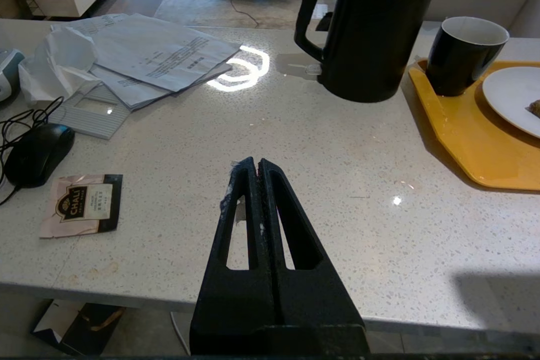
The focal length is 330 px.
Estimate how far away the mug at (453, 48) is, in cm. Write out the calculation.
Physical size ≈ 9.2 cm
Edge pixels: (436, 37), (485, 70)
Size in pixels = √((485 - 436)² + (70 - 37)²) = 59 px
Depth = focal length · physical size / size in pixels = 330 · 9.2 / 59 = 51.5 cm
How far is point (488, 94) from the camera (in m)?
0.512
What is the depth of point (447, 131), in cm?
45.0
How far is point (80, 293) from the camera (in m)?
0.348
